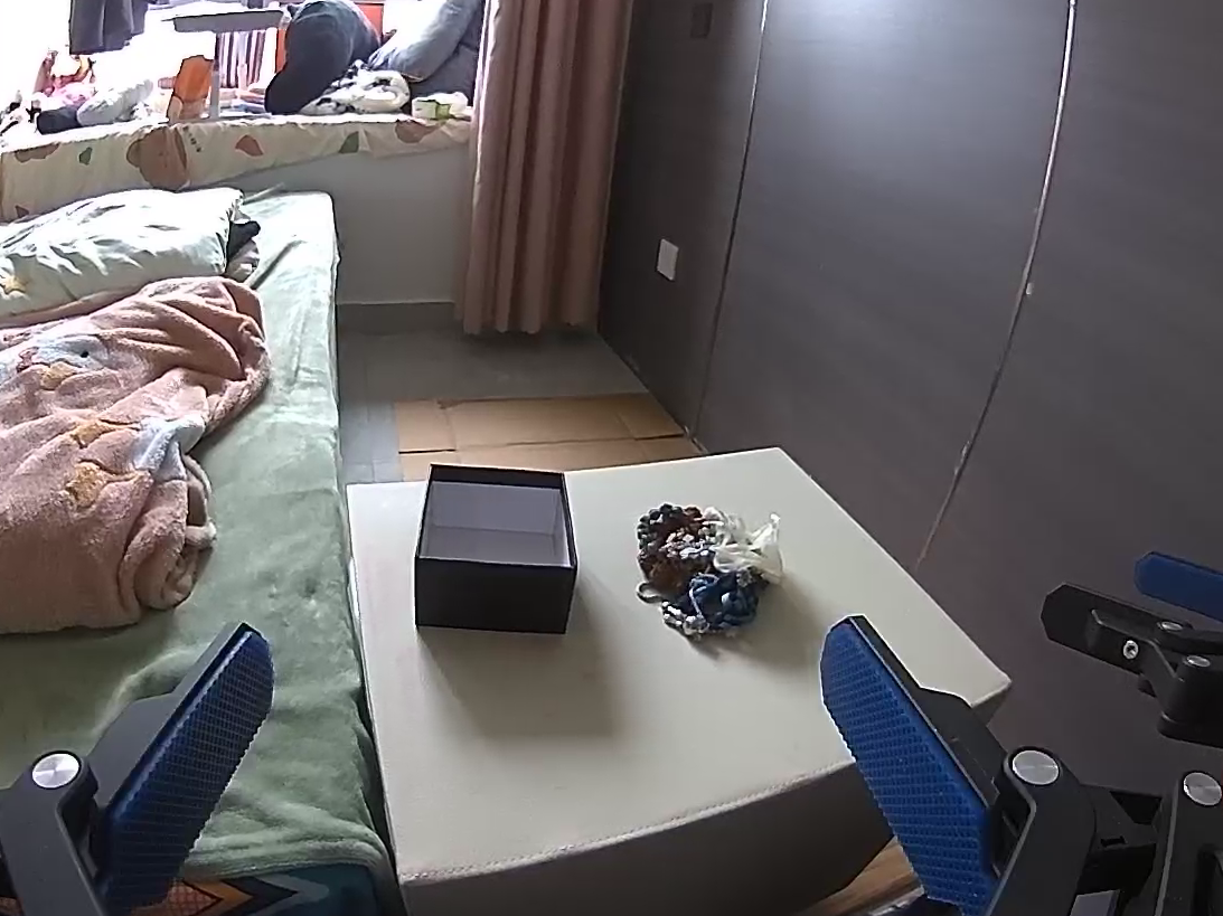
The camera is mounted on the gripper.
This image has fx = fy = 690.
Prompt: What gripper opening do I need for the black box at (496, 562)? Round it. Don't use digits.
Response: four inches

